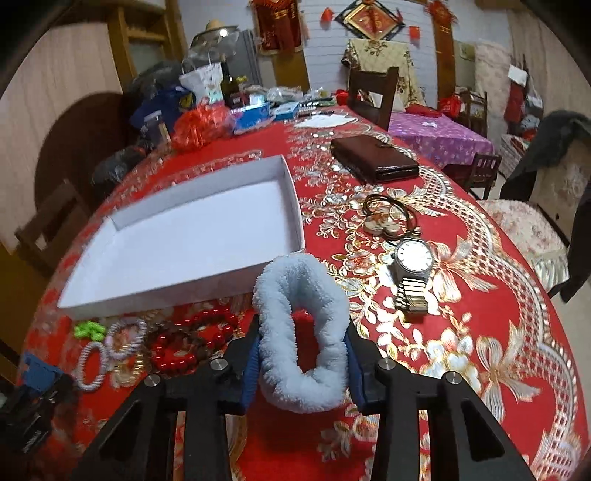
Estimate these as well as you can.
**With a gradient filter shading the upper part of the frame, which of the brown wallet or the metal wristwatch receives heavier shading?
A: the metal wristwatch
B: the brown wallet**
B: the brown wallet

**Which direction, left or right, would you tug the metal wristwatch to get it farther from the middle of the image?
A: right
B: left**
A: right

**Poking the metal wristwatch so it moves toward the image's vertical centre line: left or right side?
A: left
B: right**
B: right

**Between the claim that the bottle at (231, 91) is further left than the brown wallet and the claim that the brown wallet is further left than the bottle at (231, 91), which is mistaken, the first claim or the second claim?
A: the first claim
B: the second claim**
B: the second claim

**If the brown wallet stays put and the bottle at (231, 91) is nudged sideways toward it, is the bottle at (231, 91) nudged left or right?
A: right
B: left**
A: right

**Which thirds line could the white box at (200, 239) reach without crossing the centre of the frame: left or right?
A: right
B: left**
B: left

